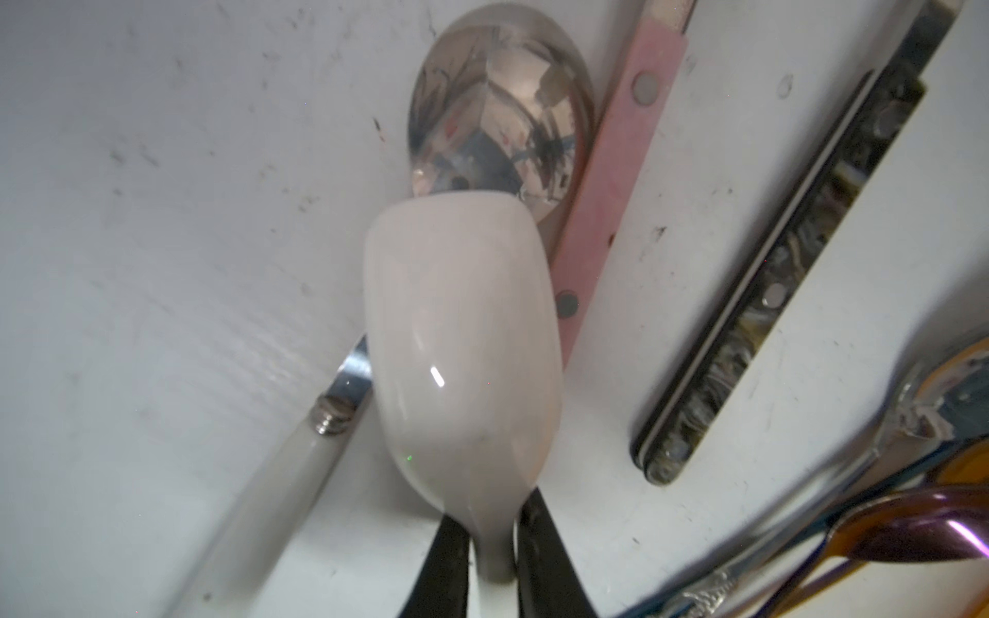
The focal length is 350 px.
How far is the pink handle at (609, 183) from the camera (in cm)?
8.4
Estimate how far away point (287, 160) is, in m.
0.071
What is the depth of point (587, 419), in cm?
9.8
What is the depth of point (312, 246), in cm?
7.5
